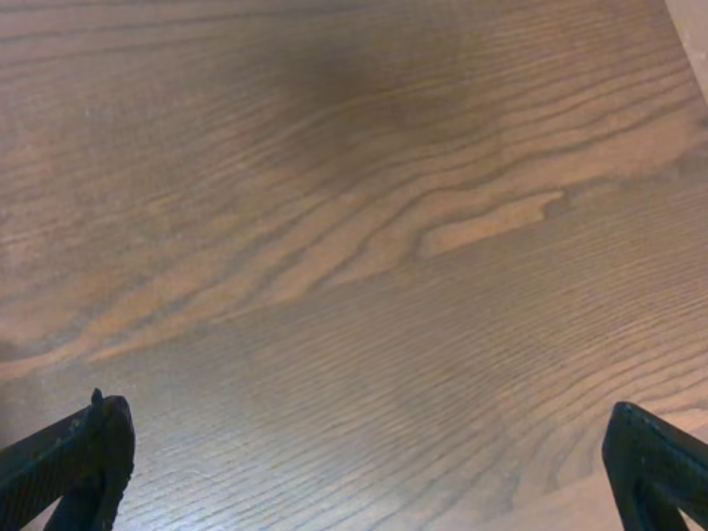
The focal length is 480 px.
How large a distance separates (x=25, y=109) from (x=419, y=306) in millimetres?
288

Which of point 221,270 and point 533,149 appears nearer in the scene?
point 221,270

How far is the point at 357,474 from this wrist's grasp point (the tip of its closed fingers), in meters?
0.236

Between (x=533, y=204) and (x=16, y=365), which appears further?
(x=533, y=204)

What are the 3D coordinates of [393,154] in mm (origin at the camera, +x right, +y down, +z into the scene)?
(28, -79, 340)

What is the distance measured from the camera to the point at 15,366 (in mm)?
291

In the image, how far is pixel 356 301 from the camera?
1.060 feet

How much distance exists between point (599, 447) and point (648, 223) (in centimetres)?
17.3

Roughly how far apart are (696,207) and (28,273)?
481 millimetres

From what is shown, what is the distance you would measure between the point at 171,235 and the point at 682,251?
377 millimetres

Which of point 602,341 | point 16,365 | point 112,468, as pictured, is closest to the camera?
point 112,468

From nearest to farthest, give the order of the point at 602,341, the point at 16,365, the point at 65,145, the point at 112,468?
the point at 112,468 → the point at 16,365 → the point at 65,145 → the point at 602,341

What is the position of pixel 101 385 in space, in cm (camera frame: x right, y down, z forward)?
(-15.5, 7.4, 29.6)

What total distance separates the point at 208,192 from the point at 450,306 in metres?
0.181

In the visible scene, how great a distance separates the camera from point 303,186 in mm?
329

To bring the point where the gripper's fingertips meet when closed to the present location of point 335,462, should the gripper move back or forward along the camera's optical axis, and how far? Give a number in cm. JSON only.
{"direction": "forward", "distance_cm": 21.3}

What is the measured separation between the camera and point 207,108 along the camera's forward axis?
32.7cm

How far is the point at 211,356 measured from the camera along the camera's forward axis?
1.005 feet

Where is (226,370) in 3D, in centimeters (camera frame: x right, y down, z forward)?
(-8.1, 6.7, 30.7)

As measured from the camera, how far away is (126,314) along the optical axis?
0.303 metres

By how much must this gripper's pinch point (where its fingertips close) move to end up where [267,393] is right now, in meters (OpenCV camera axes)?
(-0.057, 0.047, 0.213)

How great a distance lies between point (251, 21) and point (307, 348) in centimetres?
23.3

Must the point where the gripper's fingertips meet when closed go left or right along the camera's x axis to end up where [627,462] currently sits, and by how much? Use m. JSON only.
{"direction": "right", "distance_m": 0.048}

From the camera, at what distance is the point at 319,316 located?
31.9 cm

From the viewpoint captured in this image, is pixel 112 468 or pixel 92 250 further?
pixel 92 250

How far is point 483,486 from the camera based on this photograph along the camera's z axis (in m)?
0.318

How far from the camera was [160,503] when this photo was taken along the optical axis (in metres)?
0.291
